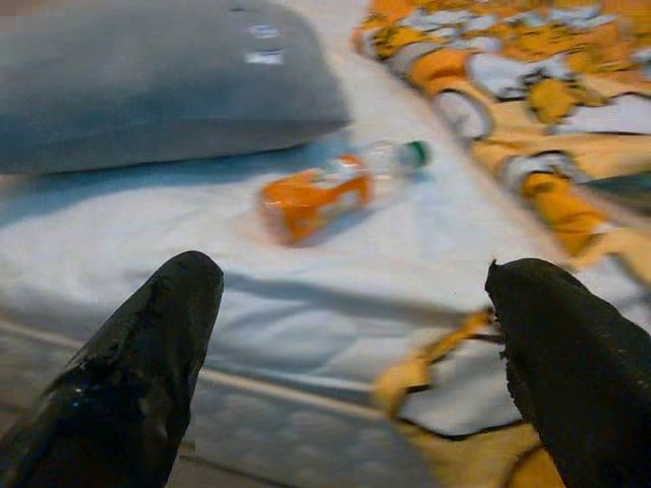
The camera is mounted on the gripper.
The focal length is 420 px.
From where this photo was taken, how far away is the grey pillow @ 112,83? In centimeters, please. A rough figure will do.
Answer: 39 cm, roughly.
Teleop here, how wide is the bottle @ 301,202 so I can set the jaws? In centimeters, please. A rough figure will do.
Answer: The bottle @ 301,202: about 5 cm.
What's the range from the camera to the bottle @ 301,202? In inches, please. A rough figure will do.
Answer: Around 14 in.
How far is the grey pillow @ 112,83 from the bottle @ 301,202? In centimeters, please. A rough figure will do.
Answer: About 21 cm apart.
